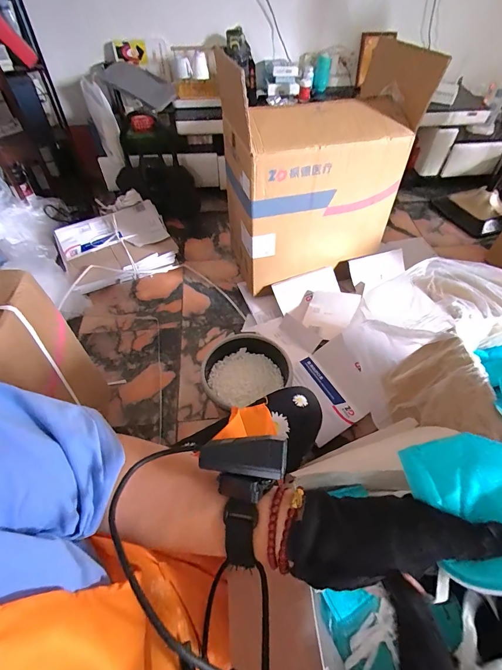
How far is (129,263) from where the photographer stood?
1.353m

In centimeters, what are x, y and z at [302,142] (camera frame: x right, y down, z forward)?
(16.3, -61.1, 106.2)

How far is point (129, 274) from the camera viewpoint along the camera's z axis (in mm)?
1342

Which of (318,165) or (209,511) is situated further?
(318,165)

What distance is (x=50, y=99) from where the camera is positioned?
1354mm

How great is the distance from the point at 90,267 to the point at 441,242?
1.551m

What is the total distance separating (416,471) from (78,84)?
1752 mm

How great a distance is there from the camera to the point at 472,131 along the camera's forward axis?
65.85 inches

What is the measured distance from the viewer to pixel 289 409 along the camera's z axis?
559 mm

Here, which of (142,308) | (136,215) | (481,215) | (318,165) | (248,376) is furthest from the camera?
(481,215)

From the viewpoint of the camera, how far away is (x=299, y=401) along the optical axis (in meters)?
0.572

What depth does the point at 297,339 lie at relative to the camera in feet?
3.958

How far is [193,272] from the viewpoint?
1431mm

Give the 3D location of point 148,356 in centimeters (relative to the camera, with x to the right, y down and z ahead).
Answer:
(-36.9, 7.7, 119.9)

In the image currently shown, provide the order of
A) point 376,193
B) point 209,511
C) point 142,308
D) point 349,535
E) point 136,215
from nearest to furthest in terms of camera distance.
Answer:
1. point 349,535
2. point 209,511
3. point 376,193
4. point 142,308
5. point 136,215

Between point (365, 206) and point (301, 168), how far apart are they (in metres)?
0.291

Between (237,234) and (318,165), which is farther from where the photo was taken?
(237,234)

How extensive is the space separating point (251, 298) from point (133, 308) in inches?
18.62

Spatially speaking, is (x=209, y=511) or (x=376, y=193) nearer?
(x=209, y=511)

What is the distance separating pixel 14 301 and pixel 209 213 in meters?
1.169

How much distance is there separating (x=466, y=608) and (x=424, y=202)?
197.9 cm

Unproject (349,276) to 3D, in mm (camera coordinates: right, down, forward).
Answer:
(396, -234, 1340)

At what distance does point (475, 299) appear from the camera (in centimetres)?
67.7
